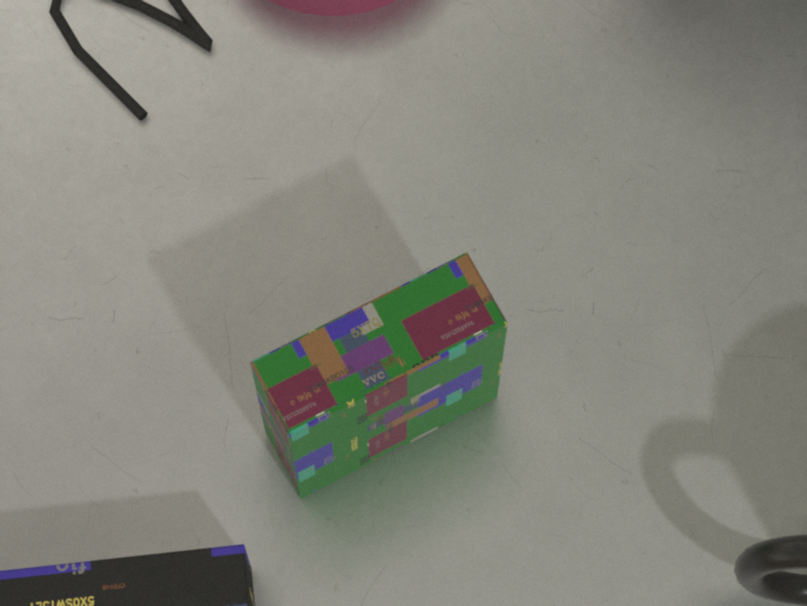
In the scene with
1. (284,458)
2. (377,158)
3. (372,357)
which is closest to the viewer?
(372,357)

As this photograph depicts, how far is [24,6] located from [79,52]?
0.093 ft

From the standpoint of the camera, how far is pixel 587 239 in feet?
2.695

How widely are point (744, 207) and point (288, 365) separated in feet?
0.633

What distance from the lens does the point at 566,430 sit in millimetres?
801

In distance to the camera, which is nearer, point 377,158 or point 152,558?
point 152,558

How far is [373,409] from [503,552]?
8.5 cm

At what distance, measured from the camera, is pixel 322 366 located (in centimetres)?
71.7

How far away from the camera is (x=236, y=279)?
81.7 centimetres

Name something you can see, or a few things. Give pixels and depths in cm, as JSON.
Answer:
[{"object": "box", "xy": [381, 375], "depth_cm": 71.6}]

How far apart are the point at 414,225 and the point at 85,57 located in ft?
0.424

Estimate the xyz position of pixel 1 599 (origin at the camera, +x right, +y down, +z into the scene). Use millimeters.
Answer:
(-124, 91, 743)

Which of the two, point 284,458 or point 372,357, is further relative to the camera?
point 284,458

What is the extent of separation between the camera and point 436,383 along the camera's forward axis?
74.4 centimetres

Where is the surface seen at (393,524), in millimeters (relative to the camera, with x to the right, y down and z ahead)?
(-3, 73, 792)

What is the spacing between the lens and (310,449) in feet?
2.425

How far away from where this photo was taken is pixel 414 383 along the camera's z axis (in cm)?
73.1

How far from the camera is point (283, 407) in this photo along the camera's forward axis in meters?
0.713
